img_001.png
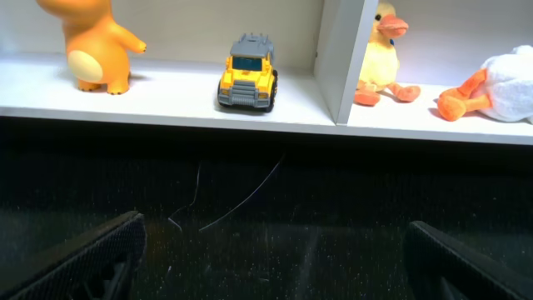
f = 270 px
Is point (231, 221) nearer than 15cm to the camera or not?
nope
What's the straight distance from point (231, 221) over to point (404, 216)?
19.9cm
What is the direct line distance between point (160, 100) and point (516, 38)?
52.5cm
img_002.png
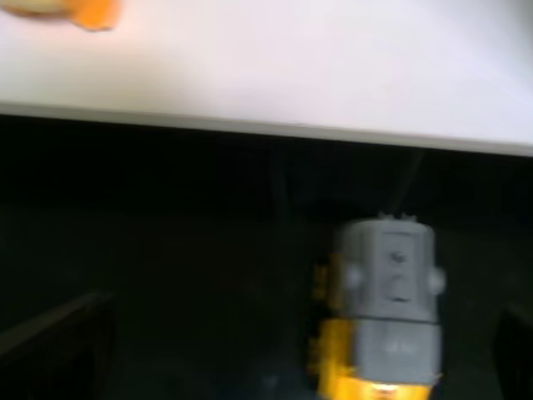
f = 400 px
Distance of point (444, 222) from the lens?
27.6cm
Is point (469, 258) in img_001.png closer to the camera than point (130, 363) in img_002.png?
yep
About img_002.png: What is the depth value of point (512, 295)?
26.0cm
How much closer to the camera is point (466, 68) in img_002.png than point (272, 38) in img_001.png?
22.9cm
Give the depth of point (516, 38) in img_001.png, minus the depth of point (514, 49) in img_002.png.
18.5cm
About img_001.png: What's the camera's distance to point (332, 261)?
25.8cm
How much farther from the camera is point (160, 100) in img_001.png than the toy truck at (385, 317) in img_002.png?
14.0cm
